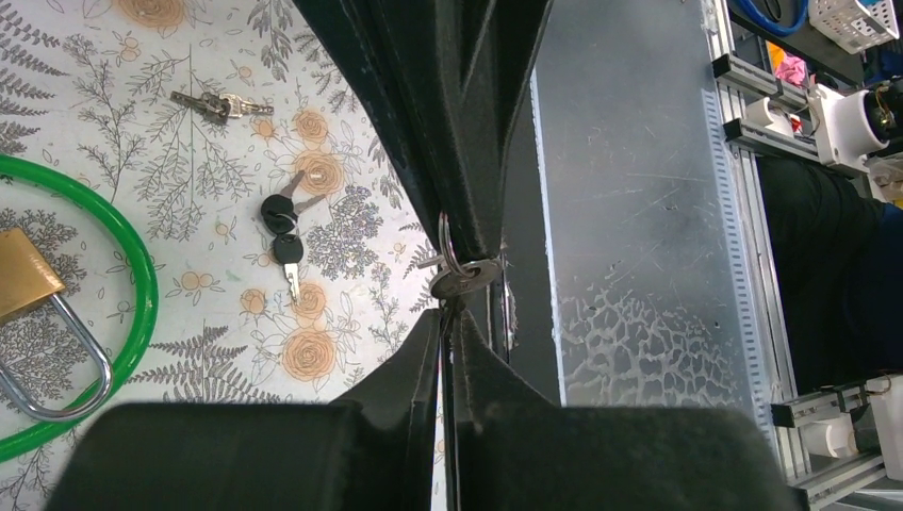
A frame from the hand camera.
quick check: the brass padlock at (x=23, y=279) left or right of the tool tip Left
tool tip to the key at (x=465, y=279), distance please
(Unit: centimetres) Roughly 3.6 cm
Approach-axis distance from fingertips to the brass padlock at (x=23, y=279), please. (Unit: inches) Roughly 3.1 in
